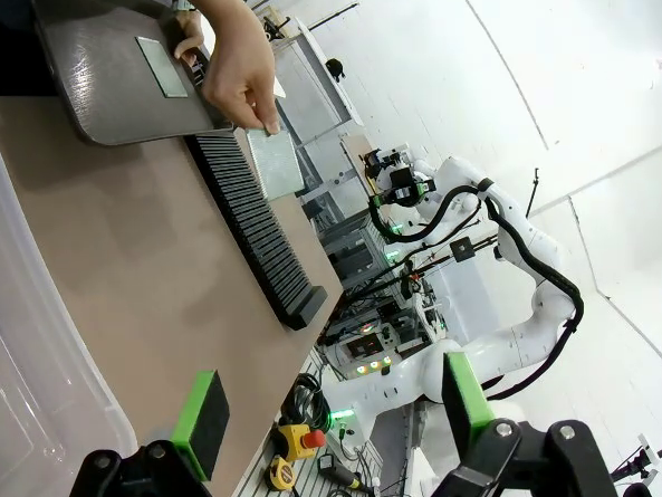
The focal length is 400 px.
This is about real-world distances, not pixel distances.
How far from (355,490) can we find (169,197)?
896 mm

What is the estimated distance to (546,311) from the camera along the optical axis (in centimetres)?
82.0

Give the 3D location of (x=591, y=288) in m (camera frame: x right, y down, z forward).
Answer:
(3.108, 0.463, 4.120)

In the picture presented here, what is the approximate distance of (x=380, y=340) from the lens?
290.5 cm

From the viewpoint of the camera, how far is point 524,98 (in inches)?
146.51

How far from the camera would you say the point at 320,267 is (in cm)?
109.9

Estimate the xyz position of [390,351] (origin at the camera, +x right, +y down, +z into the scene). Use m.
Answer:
(0.441, 0.760, 2.911)

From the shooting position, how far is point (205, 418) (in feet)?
0.389

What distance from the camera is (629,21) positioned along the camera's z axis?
3.036 metres

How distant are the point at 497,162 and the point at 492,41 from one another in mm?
1302

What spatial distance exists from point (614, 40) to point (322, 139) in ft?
11.382

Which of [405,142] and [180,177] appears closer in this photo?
[180,177]

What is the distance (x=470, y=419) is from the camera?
98 millimetres

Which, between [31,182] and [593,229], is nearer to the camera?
[31,182]

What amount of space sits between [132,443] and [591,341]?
13.704ft

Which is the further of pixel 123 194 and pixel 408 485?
pixel 408 485

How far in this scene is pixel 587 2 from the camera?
3127mm

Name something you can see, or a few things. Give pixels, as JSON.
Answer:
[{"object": "pinched thin green board", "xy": [275, 164]}, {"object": "clear translucent plastic tub", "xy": [20, 352]}]
